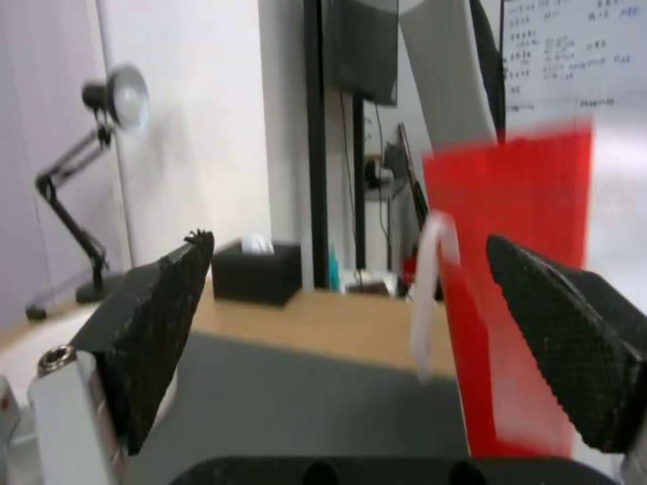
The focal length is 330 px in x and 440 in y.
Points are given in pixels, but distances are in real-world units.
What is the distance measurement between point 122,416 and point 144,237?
113.1 centimetres

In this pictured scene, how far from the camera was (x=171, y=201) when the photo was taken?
1009 mm

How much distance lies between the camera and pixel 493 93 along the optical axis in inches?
61.10

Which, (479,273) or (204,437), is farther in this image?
(204,437)

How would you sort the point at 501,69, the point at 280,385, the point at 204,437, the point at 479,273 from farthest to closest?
the point at 501,69 > the point at 280,385 > the point at 204,437 > the point at 479,273

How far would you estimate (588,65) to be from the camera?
223.3 centimetres

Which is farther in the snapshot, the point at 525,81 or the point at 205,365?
the point at 525,81

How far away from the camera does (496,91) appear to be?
156.4cm

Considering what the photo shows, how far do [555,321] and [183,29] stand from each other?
1.029 meters

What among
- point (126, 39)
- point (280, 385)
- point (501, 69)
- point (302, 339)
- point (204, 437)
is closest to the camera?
point (204, 437)

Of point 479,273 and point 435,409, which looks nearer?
point 479,273

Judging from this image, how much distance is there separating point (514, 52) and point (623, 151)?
8.870 ft

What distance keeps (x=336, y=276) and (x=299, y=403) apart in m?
0.690

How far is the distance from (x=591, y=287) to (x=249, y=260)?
0.758 metres

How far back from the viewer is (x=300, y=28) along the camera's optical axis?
1.002 meters

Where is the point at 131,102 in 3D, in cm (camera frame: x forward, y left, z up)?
(81.1, 47.9, 26.2)

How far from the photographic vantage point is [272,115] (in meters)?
0.902

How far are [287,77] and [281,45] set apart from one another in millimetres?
67

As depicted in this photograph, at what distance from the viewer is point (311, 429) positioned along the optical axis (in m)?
0.457

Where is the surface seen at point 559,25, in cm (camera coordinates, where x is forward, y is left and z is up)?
(222.7, -160.6, 111.5)

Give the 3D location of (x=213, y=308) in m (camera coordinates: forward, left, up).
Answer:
(0.811, 0.274, -0.123)

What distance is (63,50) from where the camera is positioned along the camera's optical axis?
104.7 centimetres

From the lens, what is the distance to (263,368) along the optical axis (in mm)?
583
